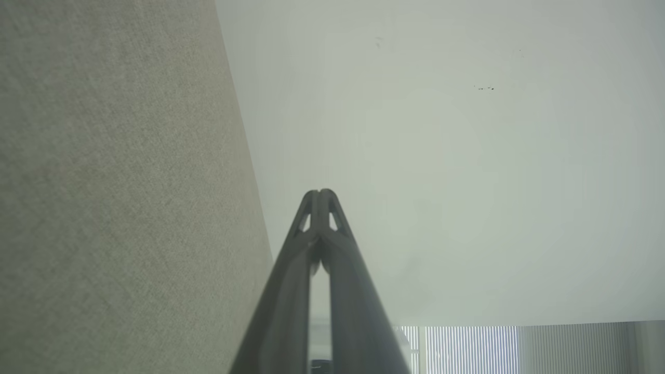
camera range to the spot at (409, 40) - 45.1 cm
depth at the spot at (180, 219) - 21.3 cm
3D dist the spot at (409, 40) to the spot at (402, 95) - 9.7 cm
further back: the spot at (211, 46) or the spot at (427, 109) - the spot at (427, 109)
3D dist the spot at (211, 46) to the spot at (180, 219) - 18.0 cm
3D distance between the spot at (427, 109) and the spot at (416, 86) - 5.2 cm
